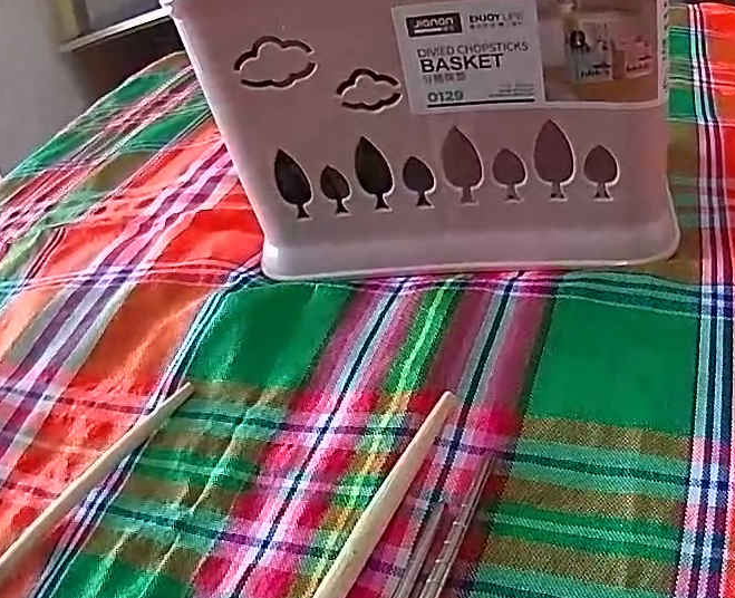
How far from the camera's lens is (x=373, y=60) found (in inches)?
7.49

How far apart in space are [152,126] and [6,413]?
0.892 ft

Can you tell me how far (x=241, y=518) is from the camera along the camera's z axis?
162mm

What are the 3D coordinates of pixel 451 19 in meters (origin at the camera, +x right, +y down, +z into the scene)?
(0.021, -0.078, 0.177)

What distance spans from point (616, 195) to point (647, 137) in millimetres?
22

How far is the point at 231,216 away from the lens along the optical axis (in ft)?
0.94

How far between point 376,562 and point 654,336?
0.319 ft

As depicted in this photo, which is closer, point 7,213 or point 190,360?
point 190,360

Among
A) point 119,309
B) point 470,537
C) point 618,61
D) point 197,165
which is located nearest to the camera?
point 470,537

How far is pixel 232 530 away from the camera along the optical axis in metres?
0.16

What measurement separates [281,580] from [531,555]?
56mm

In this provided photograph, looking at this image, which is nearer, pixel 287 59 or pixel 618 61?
pixel 618 61

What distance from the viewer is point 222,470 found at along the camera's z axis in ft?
0.58

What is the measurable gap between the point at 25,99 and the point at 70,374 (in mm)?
1290

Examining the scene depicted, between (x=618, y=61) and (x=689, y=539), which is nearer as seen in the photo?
(x=689, y=539)

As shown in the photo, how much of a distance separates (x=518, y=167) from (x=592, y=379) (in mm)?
70

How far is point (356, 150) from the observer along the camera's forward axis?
8.32 inches

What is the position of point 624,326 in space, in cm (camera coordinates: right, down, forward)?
(7.1, 0.5, 18.2)

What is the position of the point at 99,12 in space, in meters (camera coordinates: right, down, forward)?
(-0.596, -0.683, 1.386)

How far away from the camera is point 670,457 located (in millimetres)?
145

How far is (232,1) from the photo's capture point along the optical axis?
185mm

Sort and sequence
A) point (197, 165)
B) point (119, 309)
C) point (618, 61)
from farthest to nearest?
point (197, 165), point (119, 309), point (618, 61)

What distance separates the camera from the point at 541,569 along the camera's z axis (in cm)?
13.1
